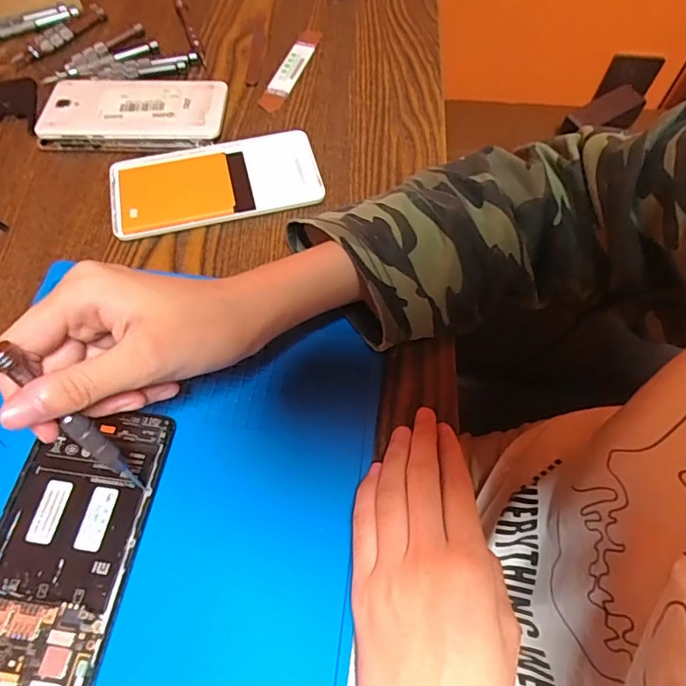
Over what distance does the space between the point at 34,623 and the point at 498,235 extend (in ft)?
1.020

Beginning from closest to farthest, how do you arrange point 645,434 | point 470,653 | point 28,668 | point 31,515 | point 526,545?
point 470,653, point 28,668, point 31,515, point 645,434, point 526,545

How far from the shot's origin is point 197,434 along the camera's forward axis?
28.4 cm

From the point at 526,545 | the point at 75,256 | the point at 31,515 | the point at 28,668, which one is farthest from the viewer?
the point at 526,545

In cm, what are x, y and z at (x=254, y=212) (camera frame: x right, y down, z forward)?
(-6.4, -9.4, 36.5)

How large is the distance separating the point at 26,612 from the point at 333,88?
1.406ft

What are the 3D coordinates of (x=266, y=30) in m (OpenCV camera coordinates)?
(-0.075, -0.303, 0.489)

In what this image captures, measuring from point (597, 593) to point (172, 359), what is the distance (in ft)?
1.063

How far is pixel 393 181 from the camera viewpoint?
1.275ft

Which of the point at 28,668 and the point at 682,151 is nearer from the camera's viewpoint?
the point at 28,668

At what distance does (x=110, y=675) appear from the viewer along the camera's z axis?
0.745ft

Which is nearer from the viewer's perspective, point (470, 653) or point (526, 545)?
point (470, 653)

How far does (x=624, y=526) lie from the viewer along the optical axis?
1.108 feet

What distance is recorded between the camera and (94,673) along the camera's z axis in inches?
8.90

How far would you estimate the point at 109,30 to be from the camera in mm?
486

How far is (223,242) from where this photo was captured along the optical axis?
0.357 m

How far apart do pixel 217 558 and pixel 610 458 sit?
0.845 ft

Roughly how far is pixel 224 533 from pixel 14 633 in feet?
0.330

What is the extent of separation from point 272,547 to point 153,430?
3.64 inches

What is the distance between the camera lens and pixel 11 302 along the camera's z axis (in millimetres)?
331

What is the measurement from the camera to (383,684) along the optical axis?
20.6cm

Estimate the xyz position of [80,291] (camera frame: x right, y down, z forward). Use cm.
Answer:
(-10.8, -2.1, 20.6)

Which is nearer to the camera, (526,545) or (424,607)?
(424,607)
